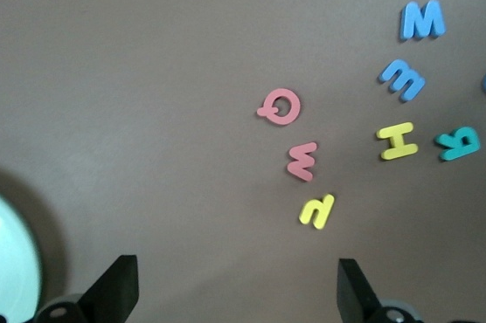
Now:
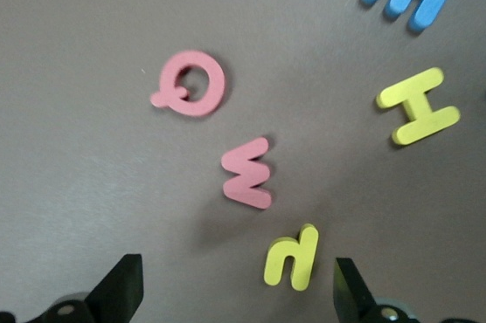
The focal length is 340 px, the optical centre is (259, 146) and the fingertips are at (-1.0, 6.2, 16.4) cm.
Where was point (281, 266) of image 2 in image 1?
[310, 214]
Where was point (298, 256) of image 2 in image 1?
[321, 210]
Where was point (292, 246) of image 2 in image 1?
[318, 204]
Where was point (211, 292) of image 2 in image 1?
[268, 222]
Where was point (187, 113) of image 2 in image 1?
[275, 121]
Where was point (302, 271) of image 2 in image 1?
[321, 218]
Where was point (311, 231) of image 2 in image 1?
[330, 198]
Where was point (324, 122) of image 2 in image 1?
[347, 140]
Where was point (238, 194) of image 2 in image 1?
[295, 171]
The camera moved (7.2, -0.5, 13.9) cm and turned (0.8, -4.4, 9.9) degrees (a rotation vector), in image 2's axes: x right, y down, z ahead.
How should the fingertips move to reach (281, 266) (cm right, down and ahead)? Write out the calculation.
Match in image 1: (310, 214)
Lens distortion: small
With the camera's turn undone = (310, 214) rotated by (-0.8, 4.4, -9.9) degrees = (349, 208)
Parallax in x = 349 − 281 = 68 px
Pixels from centre = 349 − 259 = 90 px
Depth = (focal length × move right − pixels from centre × move ahead) / parallax = (340 × 7.2 − 90 × 13.9) / 68 = (2448 − 1251) / 68 = 1197 / 68 = 17.6 cm
Right of the camera = (x − centre x) × depth / focal length = (281 − 259) × 17.6 / 340 = 1.1 cm
Down from the camera = (y − centre y) × depth / focal length = (266 − 146) × 17.6 / 340 = 6.2 cm
From the fingertips = (right, down, depth) − fingertips = (1.1, 6.2, 17.6) − (-1.0, 6.2, 16.4) = (2.1, 0.0, 1.2) cm
Is that point where the fingertips would close? maybe
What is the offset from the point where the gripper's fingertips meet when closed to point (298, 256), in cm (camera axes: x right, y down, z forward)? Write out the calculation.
Match in image 1: (321, 210)
Lens distortion: small
With the camera's turn undone = (321, 210) rotated by (-0.8, 4.4, -9.9) degrees = (359, 202)
Parallax in x = 359 − 298 = 61 px
Pixels from centre = 359 − 259 = 100 px
Depth = (focal length × move right − pixels from centre × move ahead) / parallax = (340 × 7.2 − 100 × 13.9) / 61 = (2448 − 1390) / 61 = 1058 / 61 = 17.3 cm
Right of the camera = (x − centre x) × depth / focal length = (298 − 259) × 17.3 / 340 = 2.0 cm
Down from the camera = (y − centre y) × depth / focal length = (256 − 146) × 17.3 / 340 = 5.6 cm
From the fingertips = (right, down, depth) − fingertips = (2.0, 5.6, 17.3) − (-1.0, 6.2, 16.4) = (3.0, -0.6, 0.9) cm
Is that point where the fingertips would close? maybe
